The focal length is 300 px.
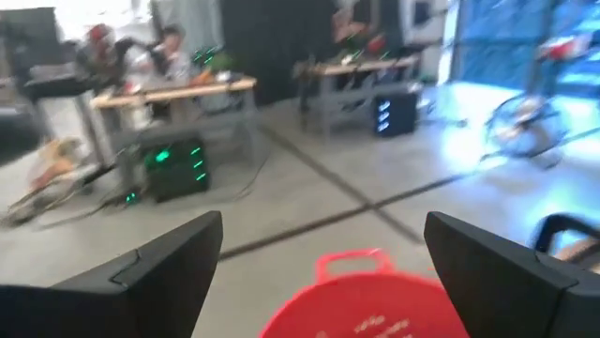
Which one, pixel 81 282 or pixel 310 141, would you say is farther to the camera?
pixel 310 141

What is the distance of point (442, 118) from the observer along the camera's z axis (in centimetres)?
421.8

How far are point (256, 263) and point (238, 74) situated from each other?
195.2 cm

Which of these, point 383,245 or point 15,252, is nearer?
point 383,245

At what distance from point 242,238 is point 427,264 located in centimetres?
121.1

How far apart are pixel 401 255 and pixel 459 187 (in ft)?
3.59

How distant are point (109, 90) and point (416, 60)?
3.69 m

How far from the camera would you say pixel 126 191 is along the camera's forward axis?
2.80 m

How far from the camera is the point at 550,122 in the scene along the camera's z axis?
2.84m

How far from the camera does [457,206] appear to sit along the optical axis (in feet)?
7.57

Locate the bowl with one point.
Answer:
(365,300)

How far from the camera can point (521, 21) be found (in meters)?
3.97

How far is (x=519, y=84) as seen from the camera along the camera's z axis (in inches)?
164.71

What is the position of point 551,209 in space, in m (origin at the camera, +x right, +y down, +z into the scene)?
(1.813, 0.272, 2.177)

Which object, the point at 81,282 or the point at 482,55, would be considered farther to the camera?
the point at 482,55

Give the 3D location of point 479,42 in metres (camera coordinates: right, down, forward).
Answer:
(2.626, -1.915, 4.442)

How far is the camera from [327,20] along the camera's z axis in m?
3.89

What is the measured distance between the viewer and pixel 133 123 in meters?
3.01
